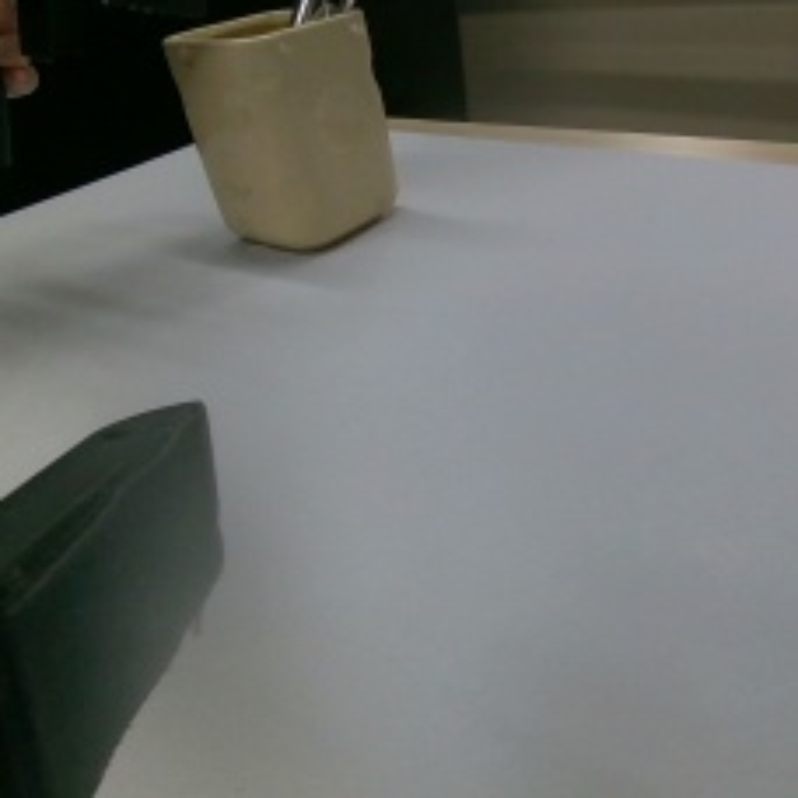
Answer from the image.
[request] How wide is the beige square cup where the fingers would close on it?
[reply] Side to side, the width of the beige square cup is about 0.094 meters.
